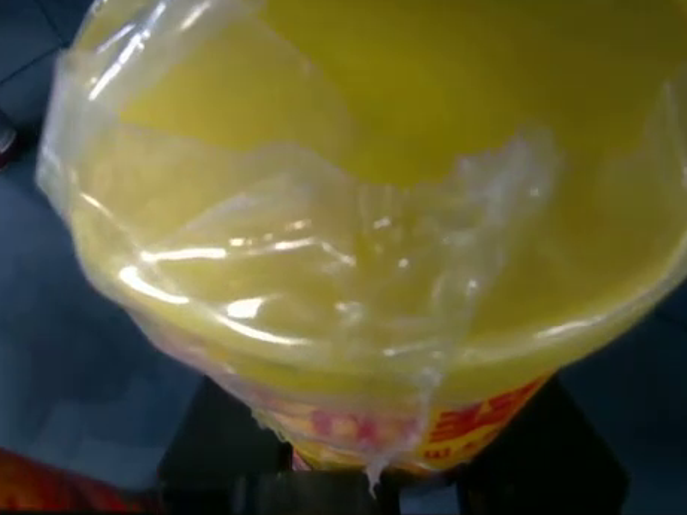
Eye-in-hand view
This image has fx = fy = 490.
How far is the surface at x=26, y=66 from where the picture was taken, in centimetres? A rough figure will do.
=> ~47 centimetres
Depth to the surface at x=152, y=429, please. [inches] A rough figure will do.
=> ~10 inches
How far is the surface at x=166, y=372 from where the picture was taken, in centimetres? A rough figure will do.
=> ~26 centimetres
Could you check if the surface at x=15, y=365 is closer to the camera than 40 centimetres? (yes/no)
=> Yes
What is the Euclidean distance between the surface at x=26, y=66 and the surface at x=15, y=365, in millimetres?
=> ~339 millimetres
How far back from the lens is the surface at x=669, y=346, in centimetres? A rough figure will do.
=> ~25 centimetres
